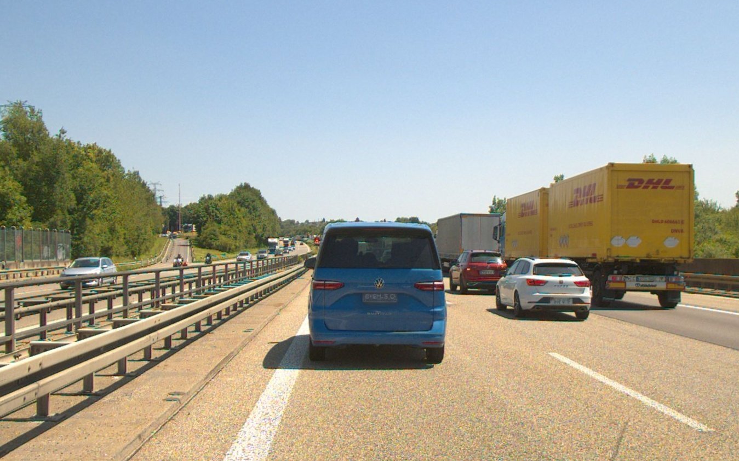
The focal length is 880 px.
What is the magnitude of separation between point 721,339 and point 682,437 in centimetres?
973

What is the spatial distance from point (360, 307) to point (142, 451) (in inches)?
205

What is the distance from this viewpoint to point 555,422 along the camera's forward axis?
26.0ft

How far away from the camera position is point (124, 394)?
8.48m

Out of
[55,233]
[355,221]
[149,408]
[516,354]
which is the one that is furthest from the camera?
[55,233]

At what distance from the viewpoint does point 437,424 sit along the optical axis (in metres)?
7.74

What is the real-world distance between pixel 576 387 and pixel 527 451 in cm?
346

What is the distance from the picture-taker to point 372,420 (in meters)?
7.86

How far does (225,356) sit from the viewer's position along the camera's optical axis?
11801 mm

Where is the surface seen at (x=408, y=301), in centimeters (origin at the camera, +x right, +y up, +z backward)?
(51, -88, -1140)

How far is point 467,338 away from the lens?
1536 centimetres

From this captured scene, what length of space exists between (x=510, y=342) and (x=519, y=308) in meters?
6.48

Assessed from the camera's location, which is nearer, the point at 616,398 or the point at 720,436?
the point at 720,436

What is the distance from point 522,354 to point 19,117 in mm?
73728

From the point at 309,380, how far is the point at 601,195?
59.5 feet

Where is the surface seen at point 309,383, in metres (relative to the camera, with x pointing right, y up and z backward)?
(-0.68, -1.67, -10.05)

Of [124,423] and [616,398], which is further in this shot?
[616,398]

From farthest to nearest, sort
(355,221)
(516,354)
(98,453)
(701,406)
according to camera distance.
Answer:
1. (516,354)
2. (355,221)
3. (701,406)
4. (98,453)

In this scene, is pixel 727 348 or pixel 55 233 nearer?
pixel 727 348

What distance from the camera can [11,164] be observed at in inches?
2985

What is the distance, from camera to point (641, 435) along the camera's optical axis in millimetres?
7372

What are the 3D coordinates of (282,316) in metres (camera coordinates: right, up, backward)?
(-1.97, -1.86, -19.99)

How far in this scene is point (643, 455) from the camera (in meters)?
6.63
